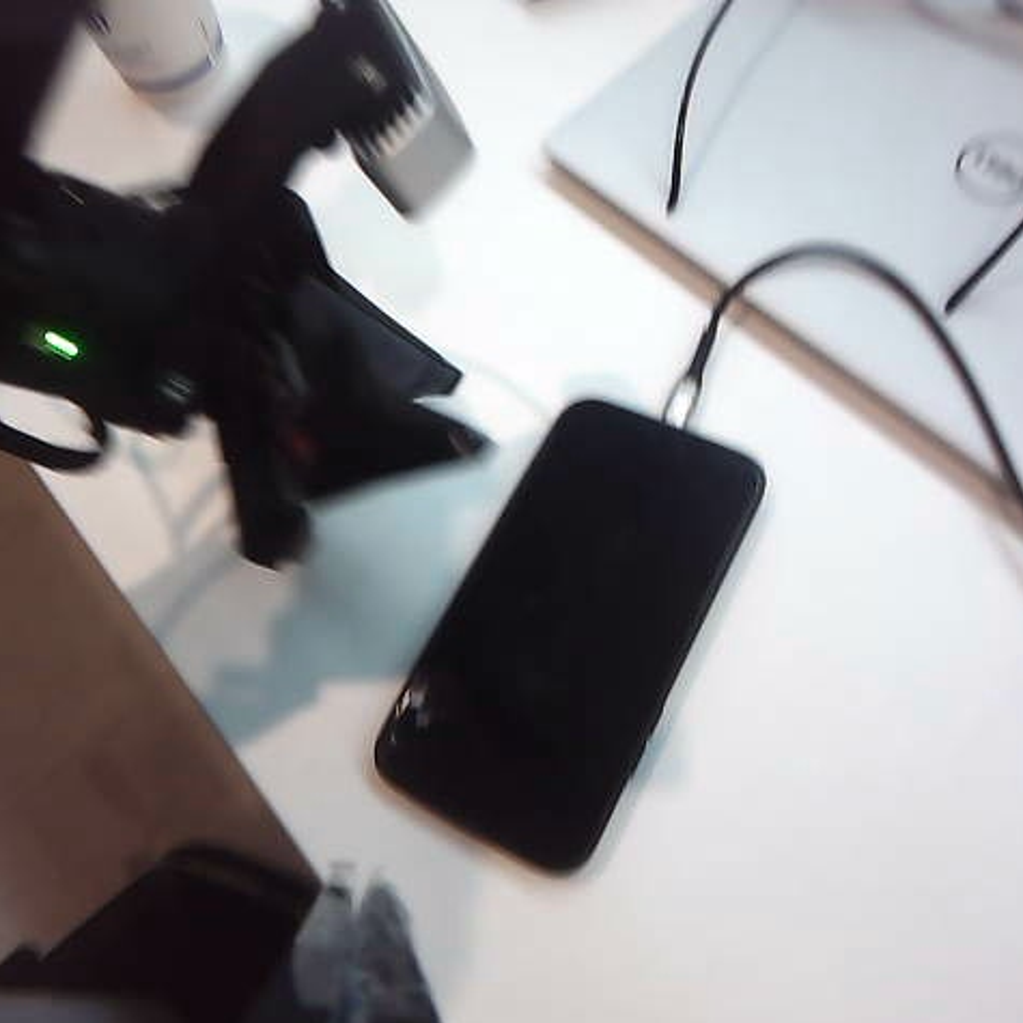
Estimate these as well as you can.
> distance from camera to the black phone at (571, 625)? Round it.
34 centimeters.
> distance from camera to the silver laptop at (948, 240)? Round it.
37 centimeters.
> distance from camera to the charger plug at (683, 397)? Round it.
37 centimeters.
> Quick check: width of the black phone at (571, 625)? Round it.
8 centimeters.
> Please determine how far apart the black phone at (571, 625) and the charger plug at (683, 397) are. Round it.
10 centimeters.
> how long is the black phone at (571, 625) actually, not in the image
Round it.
16 centimeters.
